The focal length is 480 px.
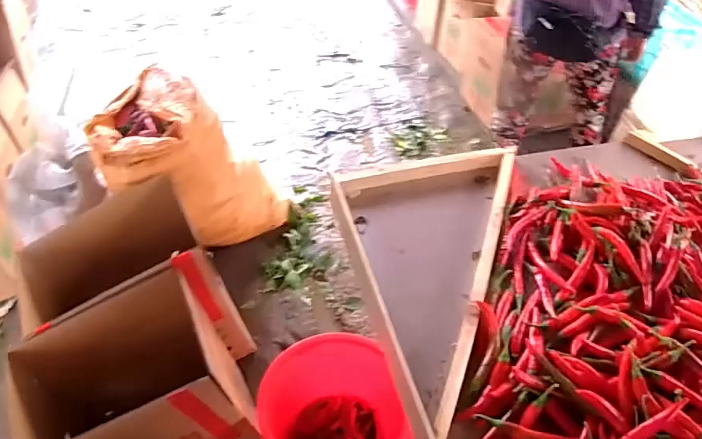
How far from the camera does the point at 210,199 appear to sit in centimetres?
132.7

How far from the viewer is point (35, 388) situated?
960 millimetres

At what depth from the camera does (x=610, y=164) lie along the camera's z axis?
0.95 m

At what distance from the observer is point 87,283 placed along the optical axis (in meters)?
1.04

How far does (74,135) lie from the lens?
1.24m

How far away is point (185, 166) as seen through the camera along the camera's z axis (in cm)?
123.5

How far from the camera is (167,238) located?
41.64 inches

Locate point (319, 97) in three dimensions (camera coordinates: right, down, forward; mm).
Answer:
(-150, -566, 2192)

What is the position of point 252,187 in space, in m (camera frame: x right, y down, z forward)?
(-0.301, -0.099, 1.462)

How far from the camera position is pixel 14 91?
1676 millimetres

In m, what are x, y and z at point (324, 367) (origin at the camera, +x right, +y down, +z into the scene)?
(-0.074, 0.385, 1.225)

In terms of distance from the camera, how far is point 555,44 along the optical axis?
1.21 metres
